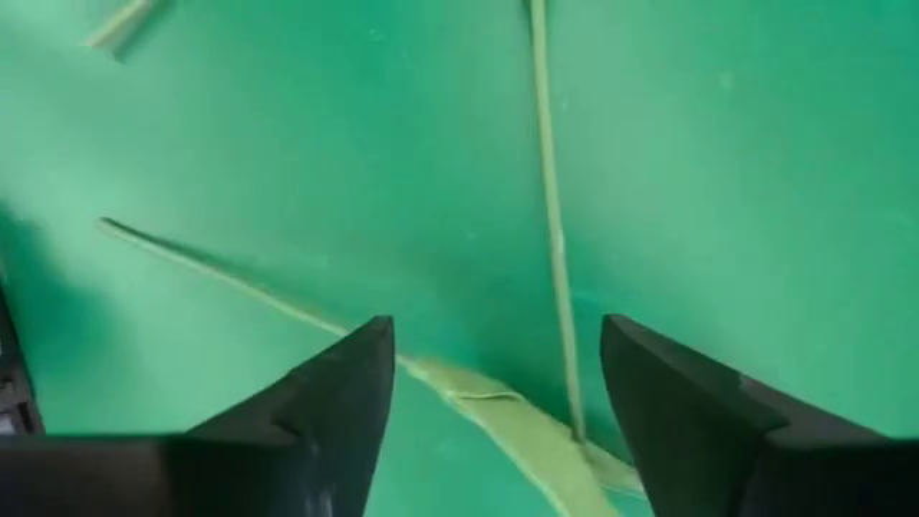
Prompt: is the bare stem near (x=550, y=216) on the gripper's right side
True or false?
Response: True.

Prompt: camera to the leaf near (x=510, y=417) distance pls
I need it in cm. Just the number.
Response: 17.1

Prompt: In the picture from the camera on the wrist, what's the up/down difference between the leaf near (x=510, y=417) and the gripper's direction line, in cm? Just the number. Use signs: + is down.
Response: 6.0

Prompt: How far must you still advance to be level with the bare stem near (x=550, y=216), in cm? Just the number.
Response: 7.3

Prompt: Side offset from my fingertips to the leaf near (x=510, y=417), in cm? Just the number. Use signs: + is left.
Response: -0.9

